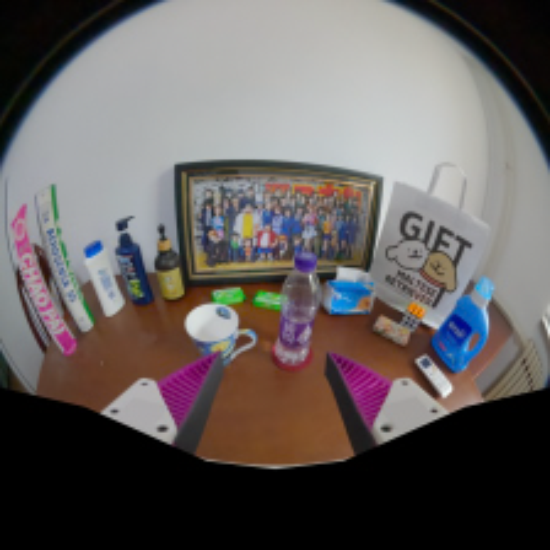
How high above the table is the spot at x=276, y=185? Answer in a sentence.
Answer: It's 27.4 centimetres up.
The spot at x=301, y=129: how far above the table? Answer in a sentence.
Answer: Its height is 44.3 centimetres.
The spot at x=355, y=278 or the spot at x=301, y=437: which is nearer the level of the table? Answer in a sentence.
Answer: It's the spot at x=301, y=437.
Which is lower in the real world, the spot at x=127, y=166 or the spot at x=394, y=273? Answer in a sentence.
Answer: It's the spot at x=394, y=273.
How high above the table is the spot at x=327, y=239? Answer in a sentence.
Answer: It's 12.7 centimetres up.
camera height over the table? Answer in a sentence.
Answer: The camera is at 37.4 centimetres.
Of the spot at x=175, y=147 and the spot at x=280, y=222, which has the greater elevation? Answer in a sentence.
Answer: It's the spot at x=175, y=147.
